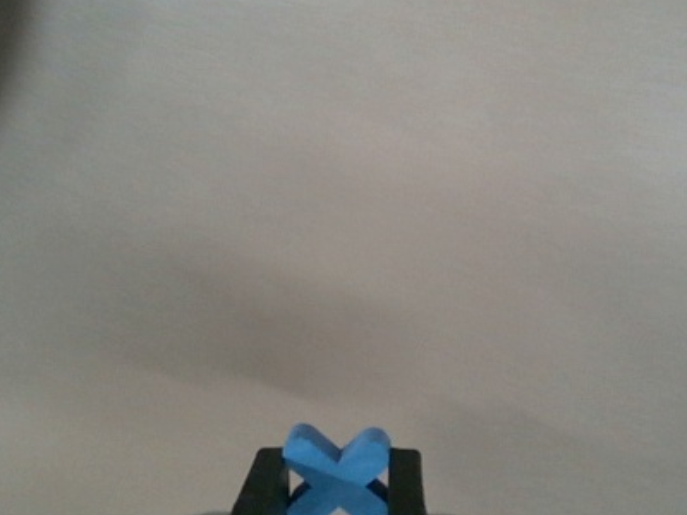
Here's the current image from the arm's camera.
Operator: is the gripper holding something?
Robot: yes, it is
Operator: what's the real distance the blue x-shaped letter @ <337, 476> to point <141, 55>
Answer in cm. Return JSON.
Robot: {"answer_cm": 13.7}
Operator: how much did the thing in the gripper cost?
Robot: can't tell from the photo
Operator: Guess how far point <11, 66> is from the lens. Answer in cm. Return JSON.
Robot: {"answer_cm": 21.2}
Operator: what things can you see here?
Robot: a blue x-shaped piece, black gripper fingers and a plain pale surface
